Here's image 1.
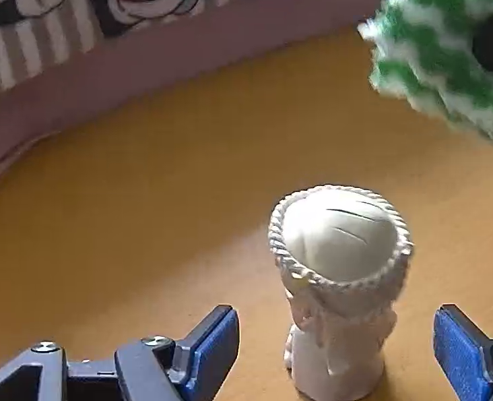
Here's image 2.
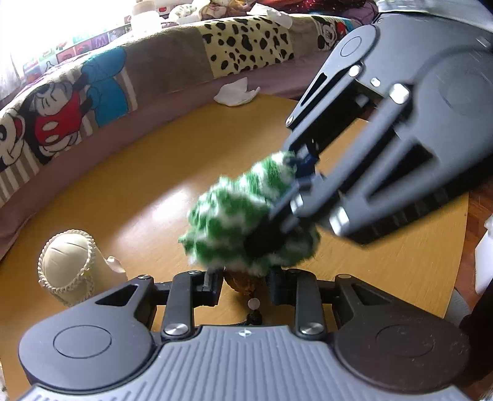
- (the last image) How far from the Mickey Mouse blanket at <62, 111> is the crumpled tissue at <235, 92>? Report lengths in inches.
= 12.9
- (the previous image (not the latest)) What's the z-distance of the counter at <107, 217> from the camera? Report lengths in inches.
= 12.4
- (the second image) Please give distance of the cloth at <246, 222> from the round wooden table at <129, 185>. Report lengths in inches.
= 9.5
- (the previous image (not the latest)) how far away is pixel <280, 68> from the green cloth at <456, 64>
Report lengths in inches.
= 11.8
